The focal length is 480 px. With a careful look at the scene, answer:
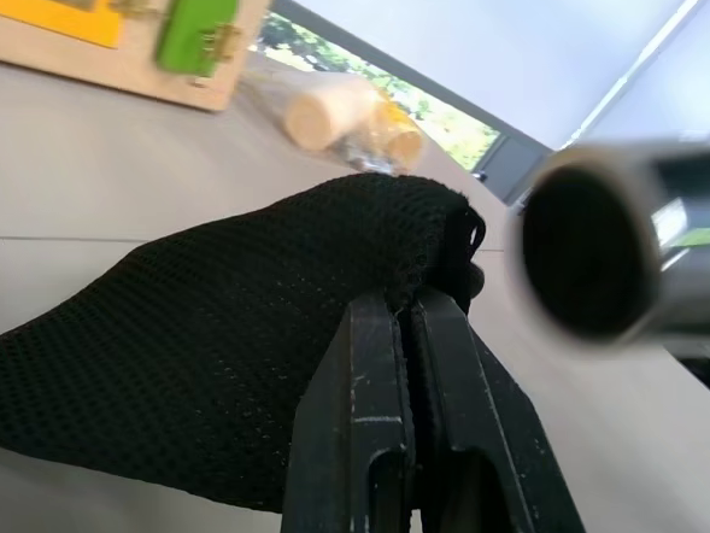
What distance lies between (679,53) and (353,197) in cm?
150.3

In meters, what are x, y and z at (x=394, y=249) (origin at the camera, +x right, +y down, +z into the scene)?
(0.008, -0.004, 0.096)

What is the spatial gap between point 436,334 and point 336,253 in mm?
40

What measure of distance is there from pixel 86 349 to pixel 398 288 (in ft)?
0.321

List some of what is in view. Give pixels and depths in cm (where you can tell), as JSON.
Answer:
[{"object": "cup", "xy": [598, 250]}, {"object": "pouch", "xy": [229, 349], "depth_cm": 11.4}]

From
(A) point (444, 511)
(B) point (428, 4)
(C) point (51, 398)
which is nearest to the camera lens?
(A) point (444, 511)

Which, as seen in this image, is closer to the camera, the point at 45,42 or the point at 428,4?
the point at 45,42

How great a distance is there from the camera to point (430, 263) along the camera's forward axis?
0.095 m

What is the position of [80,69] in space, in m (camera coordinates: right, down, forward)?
(-0.167, -0.120, 0.284)

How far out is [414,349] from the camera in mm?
75

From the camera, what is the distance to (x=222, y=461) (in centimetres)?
9.9

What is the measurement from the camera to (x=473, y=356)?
7.1 cm

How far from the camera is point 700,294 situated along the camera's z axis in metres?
0.111

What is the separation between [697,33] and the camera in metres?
1.198

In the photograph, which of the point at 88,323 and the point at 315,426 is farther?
the point at 88,323

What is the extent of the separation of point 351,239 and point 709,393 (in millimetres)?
625

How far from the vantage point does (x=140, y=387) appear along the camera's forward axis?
11.9cm

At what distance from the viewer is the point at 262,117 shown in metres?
0.431
